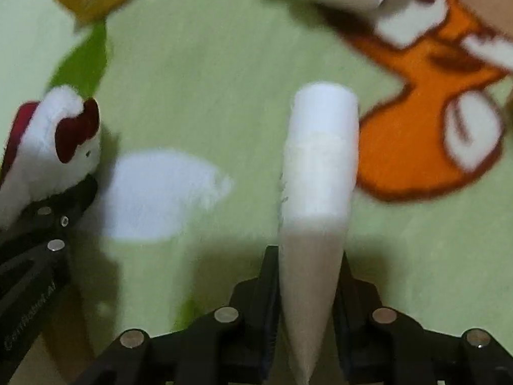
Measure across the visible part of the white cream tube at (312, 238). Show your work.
Physical span ≈ 2.1 cm
Opposite edges: (279, 236), (344, 241)
Span in pixels = √((344 - 279)² + (241 - 236)²) = 65 px
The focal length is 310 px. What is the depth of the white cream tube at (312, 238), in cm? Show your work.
Distance = focal length × physical span / span in pixels = 310 × 2.1 / 65 = 10.0 cm
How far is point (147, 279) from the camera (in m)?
0.120
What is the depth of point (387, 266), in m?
0.118
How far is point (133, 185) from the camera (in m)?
0.131
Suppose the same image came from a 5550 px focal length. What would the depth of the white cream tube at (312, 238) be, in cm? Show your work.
Distance = focal length × physical span / span in pixels = 5550 × 2.1 / 65 = 179.3 cm
